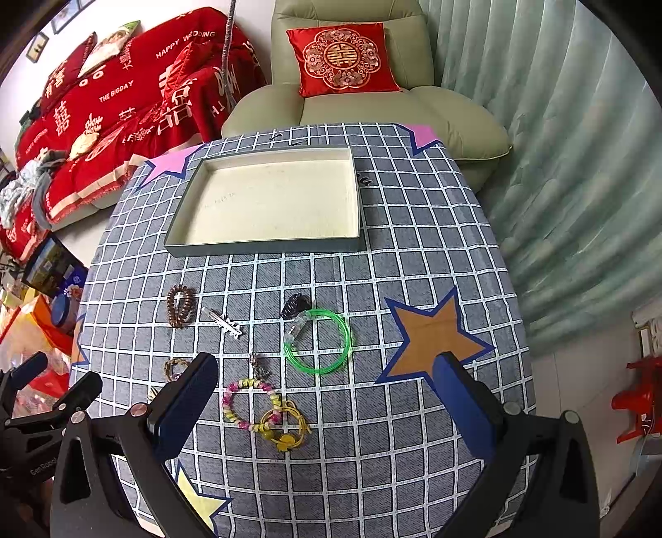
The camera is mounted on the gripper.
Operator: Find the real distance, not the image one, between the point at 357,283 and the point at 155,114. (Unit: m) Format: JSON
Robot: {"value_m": 1.277}
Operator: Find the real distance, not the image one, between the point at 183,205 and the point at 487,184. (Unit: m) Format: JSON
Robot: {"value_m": 1.016}
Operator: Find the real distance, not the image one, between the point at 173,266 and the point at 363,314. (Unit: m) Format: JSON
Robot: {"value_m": 0.297}
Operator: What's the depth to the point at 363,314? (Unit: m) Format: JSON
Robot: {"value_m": 0.308}
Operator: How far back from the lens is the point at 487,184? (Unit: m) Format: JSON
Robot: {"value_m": 0.803}
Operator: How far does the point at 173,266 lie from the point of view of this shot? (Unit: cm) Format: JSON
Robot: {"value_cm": 35.2}
